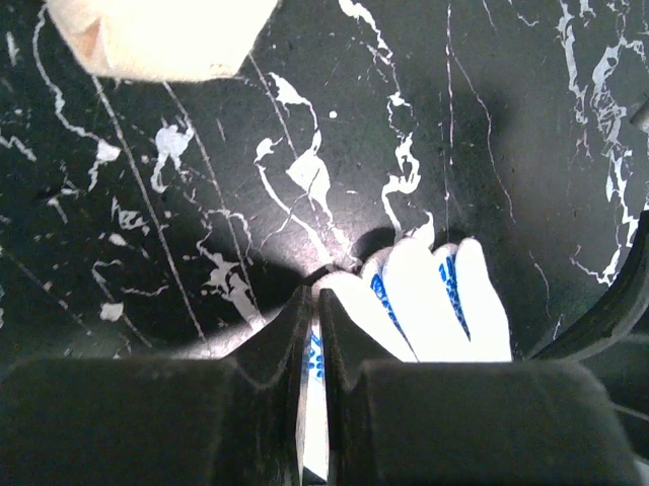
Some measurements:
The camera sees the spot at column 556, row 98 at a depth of 19 centimeters.
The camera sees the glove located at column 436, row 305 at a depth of 17 centimeters.
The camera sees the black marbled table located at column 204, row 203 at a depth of 13 centimeters.
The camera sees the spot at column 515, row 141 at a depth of 19 centimeters.
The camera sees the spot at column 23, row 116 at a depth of 10 centimeters.
